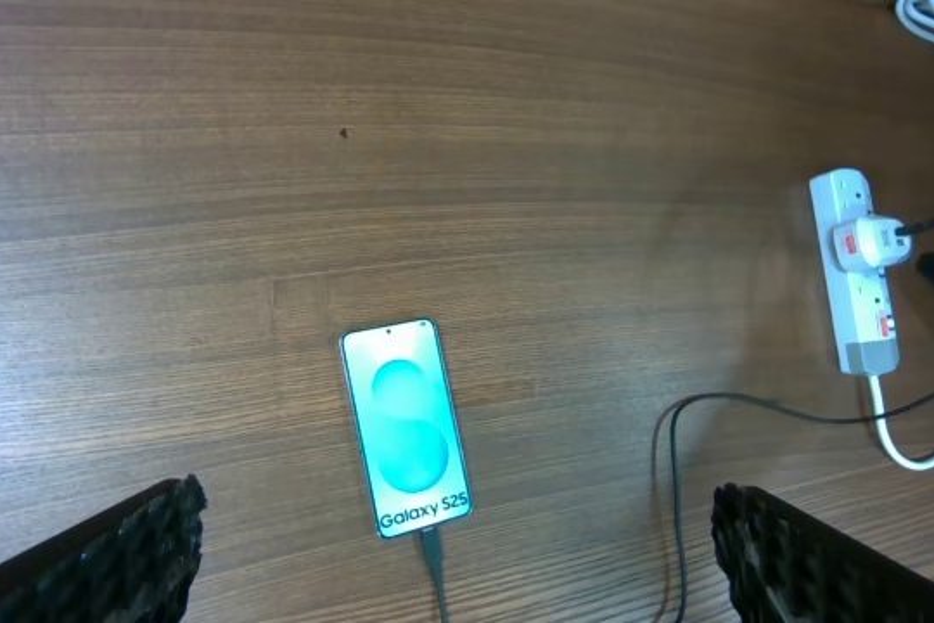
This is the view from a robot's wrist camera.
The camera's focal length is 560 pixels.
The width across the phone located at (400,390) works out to 6.8 centimeters.
